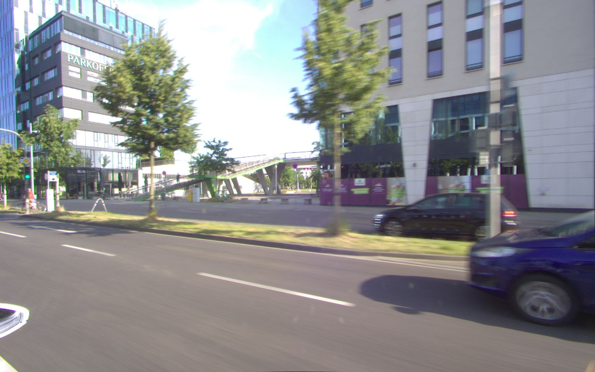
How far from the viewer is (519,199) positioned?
17.4 m

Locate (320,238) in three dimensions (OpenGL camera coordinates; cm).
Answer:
(63, -128, -862)

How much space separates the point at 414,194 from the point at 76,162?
71.8 ft

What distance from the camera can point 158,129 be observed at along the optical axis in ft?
47.3

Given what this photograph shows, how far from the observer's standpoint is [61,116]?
1957cm

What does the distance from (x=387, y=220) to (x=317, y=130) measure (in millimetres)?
3782

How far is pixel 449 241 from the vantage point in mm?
8723

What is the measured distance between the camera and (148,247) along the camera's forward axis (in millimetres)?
8440

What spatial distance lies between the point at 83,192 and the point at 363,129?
5507 cm

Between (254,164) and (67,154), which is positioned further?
(254,164)

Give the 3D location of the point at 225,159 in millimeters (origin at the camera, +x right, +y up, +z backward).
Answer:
(-8144, 3455, -34067)

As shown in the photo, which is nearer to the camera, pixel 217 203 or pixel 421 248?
pixel 421 248

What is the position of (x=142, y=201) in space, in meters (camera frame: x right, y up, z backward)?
(-18.13, -1.09, -35.42)

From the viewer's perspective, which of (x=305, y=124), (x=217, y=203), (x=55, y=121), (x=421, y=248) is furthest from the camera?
(x=217, y=203)

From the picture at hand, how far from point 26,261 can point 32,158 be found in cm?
1956

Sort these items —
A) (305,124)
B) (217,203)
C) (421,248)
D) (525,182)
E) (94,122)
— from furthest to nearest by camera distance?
(94,122), (217,203), (525,182), (305,124), (421,248)

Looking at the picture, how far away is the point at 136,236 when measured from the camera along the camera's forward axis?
34.7 feet

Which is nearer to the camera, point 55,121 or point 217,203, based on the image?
point 55,121

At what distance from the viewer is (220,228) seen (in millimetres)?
11093

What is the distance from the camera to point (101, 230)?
12.0 meters

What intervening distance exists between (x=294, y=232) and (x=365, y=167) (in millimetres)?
13431

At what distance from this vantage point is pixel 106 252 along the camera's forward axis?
760cm

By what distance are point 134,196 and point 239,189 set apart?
1185 inches
